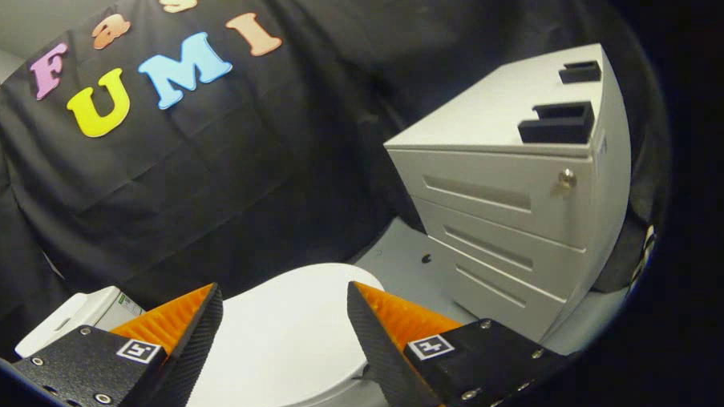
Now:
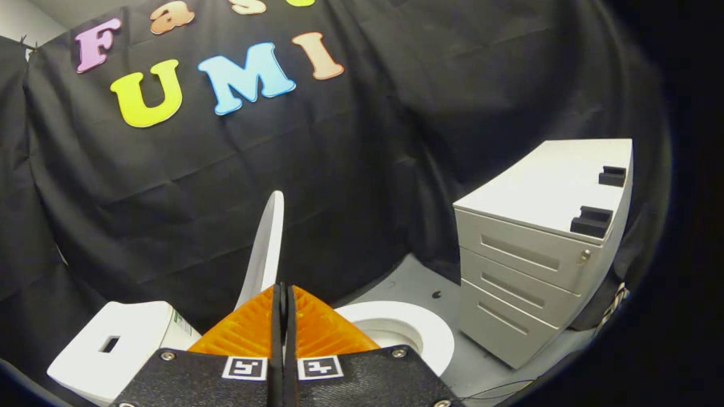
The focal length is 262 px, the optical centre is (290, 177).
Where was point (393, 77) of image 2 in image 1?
[331, 39]
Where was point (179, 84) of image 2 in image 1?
[125, 89]
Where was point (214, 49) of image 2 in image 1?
[152, 50]
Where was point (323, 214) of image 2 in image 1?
[286, 188]
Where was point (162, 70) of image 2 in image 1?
[108, 80]
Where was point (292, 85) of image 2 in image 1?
[228, 66]
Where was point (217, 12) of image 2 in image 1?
[151, 16]
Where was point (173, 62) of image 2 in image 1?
[117, 71]
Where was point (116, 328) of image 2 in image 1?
[71, 312]
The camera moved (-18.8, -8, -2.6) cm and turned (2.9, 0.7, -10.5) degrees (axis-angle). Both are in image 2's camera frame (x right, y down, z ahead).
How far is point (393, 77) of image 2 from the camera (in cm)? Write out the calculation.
In image 1: (331, 39)
Lens distortion: too large to triangulate
Depth ≈ 109.7 cm
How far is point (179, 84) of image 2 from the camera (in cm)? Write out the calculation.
In image 1: (125, 89)
Lens distortion: too large to triangulate
Depth ≈ 97.8 cm
